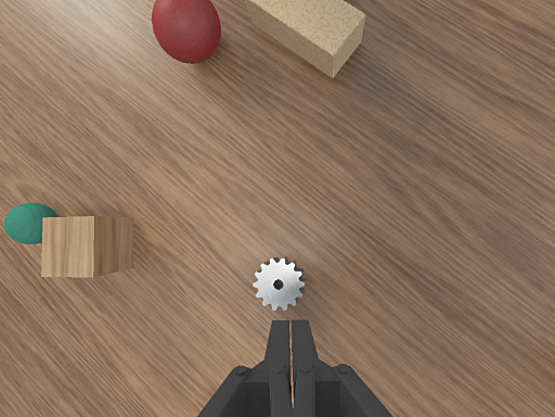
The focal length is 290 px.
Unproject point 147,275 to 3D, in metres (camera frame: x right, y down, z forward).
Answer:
(-0.122, 0.063, 0.276)

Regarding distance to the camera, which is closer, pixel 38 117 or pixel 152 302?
pixel 152 302

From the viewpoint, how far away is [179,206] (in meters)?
0.274

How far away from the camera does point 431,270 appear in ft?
0.769

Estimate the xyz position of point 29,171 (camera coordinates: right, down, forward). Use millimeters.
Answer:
(-258, -39, 304)

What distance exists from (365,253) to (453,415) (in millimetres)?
139

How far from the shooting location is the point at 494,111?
0.765 ft

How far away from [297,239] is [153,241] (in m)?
0.137

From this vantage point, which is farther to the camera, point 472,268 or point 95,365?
point 95,365

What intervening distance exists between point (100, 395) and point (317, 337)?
0.215 metres

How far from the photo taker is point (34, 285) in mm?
296

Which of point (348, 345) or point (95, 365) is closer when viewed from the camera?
point (348, 345)

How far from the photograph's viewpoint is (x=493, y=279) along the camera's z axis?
0.227 m

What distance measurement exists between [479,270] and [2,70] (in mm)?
505

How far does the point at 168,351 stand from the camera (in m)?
0.268

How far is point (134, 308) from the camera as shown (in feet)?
0.906

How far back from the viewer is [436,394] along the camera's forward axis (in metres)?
0.229
